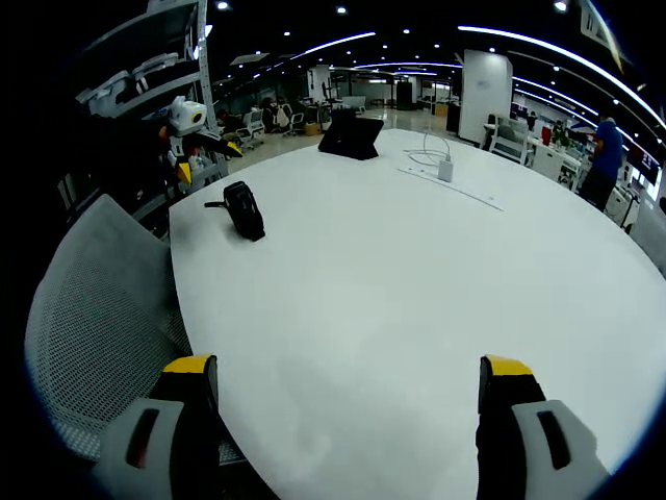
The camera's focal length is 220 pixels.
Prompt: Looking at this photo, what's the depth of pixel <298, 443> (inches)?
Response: Roughly 5.4 in from the viewpoint.

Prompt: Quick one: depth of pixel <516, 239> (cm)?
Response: Looks like 31.7 cm.

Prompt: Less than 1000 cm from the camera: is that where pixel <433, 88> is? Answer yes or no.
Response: yes

